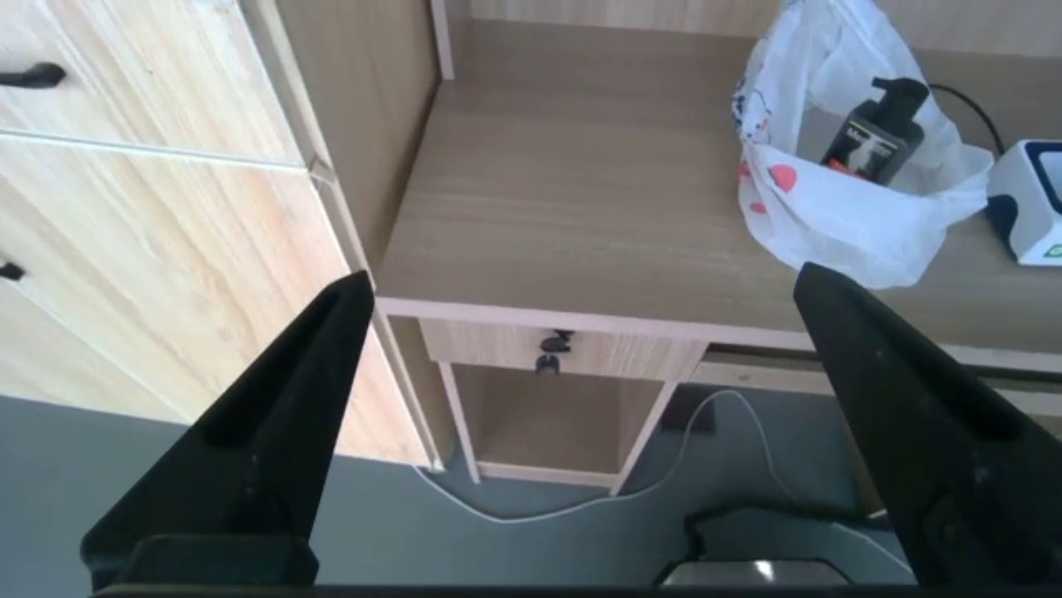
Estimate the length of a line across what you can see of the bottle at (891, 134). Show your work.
Real size ≈ 6.0 cm
Edges: (852, 111), (915, 148)
Size in pixels = sqrt((915 - 852)^2 + (148 - 111)^2) = 73 px
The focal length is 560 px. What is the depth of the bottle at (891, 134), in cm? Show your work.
Distance from the camera = focal length * real size / size in pixels = 560 * 6.0 / 73 = 46.0 cm
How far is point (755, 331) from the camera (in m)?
0.469
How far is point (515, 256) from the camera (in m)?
0.507
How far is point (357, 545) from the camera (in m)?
1.003
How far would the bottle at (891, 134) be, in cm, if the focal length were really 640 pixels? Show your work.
Distance from the camera = focal length * real size / size in pixels = 640 * 6.0 / 73 = 52.6 cm
